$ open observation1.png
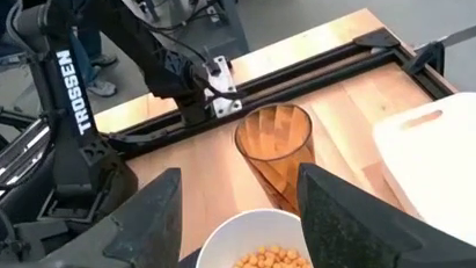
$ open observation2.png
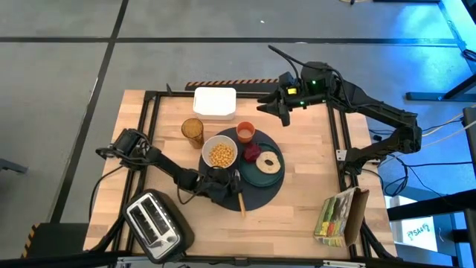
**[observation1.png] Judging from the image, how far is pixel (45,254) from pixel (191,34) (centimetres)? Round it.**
about 213 centimetres

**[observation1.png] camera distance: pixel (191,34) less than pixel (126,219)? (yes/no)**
no

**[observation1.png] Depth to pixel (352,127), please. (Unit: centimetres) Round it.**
about 62 centimetres

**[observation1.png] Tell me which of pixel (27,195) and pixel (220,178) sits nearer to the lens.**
pixel (27,195)

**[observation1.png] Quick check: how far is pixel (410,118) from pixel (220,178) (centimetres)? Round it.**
about 29 centimetres

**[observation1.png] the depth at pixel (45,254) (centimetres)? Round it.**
about 35 centimetres

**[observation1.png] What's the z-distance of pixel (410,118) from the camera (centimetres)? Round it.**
about 50 centimetres

